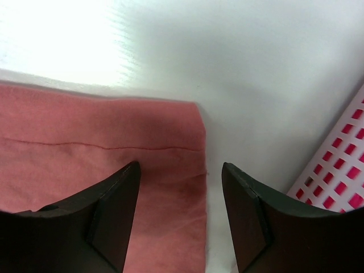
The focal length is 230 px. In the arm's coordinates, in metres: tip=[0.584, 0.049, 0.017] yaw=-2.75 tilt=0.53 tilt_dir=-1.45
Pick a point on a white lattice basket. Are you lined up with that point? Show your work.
White lattice basket: at (341, 171)
Where the gripper would land: (179, 165)
Gap right in the image ≈ 0.095 m
Gap up in the image ≈ 0.003 m
Image right, in the arm's axes = (cos(yaw), sin(yaw)) = (cos(-2.75), sin(-2.75)) = (-0.924, -0.382)
Image up, in the arm's axes = (-sin(yaw), cos(yaw)) = (0.382, -0.924)
Move = gap right × image right + gap up × image up = 0.095 × (-0.924, -0.382) + 0.003 × (0.382, -0.924) = (-0.087, -0.039) m
Target = tip + move = (0.584, 0.049) + (-0.087, -0.039) = (0.497, 0.010) m
Length of the move = √((-0.087)² + (-0.039)²) = 0.095 m
Lined up (within 0.02 m)? 0.095 ≥ 0.02, so no
